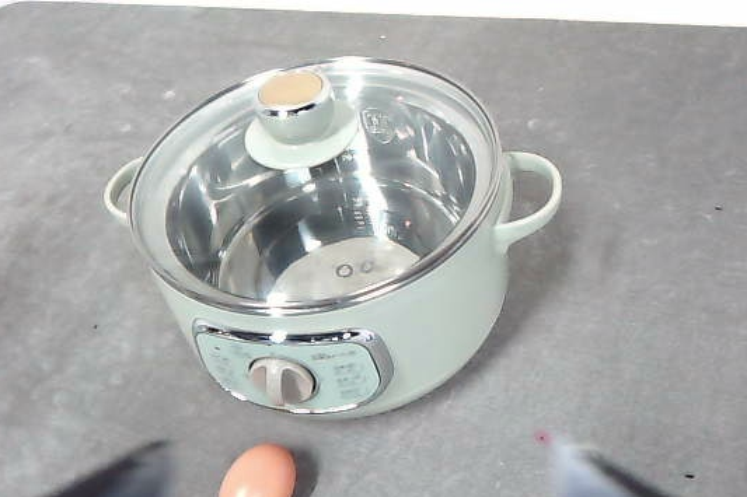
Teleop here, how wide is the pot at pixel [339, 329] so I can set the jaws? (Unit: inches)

Roughly 9.4 inches.

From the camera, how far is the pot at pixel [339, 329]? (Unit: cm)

Roughly 34.5 centimeters.

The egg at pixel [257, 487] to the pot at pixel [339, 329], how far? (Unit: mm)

Roughly 118 millimeters.

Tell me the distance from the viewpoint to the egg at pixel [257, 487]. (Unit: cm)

Roughly 38.6 centimeters.

